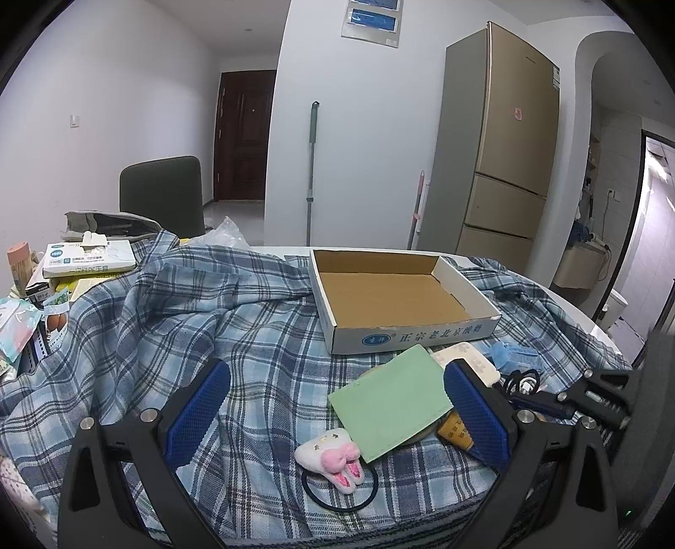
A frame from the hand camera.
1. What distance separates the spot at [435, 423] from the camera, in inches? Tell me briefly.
7.1 inches or so.
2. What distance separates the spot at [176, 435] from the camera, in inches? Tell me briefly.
Roughly 2.3 inches from the viewpoint.
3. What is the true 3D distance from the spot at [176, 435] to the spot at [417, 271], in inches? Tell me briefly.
My estimate is 17.7 inches.
